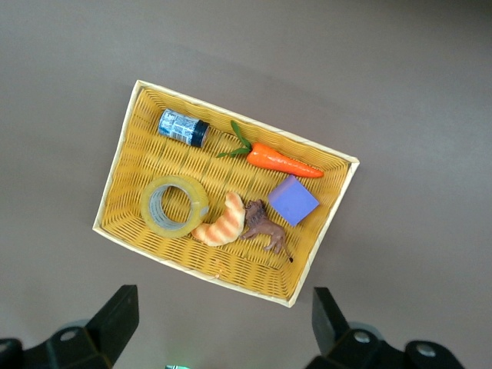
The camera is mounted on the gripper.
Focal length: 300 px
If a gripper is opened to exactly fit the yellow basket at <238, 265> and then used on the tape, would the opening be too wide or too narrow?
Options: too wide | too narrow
too wide
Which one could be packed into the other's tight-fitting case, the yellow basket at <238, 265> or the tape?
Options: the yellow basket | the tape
the tape
